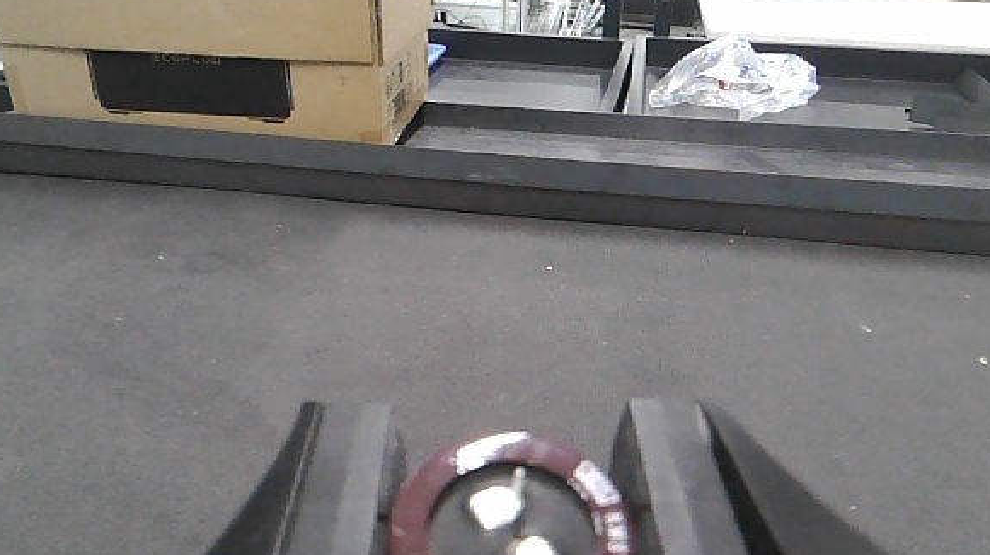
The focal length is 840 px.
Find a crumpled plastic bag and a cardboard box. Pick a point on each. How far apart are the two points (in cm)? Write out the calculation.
Crumpled plastic bag: at (738, 77), depth ≈ 154.5 cm
Cardboard box: at (210, 16), depth ≈ 92.7 cm
Difference in the image plane ≈ 75.0 cm
Depth difference = 154.5 - 92.7 = 61.8 cm
Distance = sqrt(difference in the image plane^2 + depth difference^2) = sqrt(75.0^2 + 61.8^2) = 97.2 cm
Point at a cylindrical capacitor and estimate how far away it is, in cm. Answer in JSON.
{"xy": [512, 543], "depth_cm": 9.2}
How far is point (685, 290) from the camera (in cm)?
85.0
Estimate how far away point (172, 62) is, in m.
0.963
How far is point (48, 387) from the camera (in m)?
0.700
